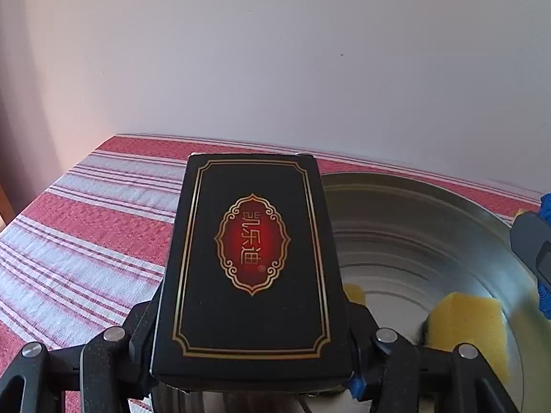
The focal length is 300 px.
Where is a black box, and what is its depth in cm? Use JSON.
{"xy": [251, 315], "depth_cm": 7.6}
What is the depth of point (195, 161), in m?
0.115
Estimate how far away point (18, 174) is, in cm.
67.2
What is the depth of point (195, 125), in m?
0.443
